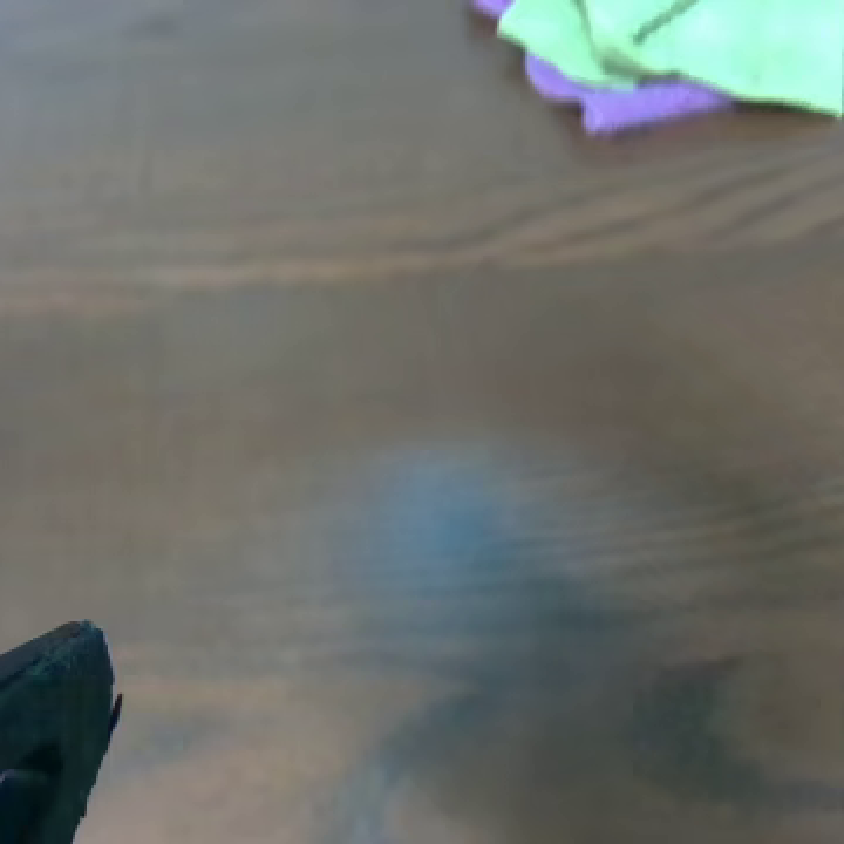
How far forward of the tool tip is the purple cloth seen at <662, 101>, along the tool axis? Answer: 34.2cm
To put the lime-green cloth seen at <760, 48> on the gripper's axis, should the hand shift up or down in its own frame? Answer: up
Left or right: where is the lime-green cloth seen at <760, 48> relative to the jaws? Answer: right
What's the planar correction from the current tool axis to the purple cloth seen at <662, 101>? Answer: right: 9.1cm, up: 5.8cm
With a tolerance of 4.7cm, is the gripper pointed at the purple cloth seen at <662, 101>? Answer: no
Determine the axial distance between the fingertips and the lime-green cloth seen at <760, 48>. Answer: 35.8cm
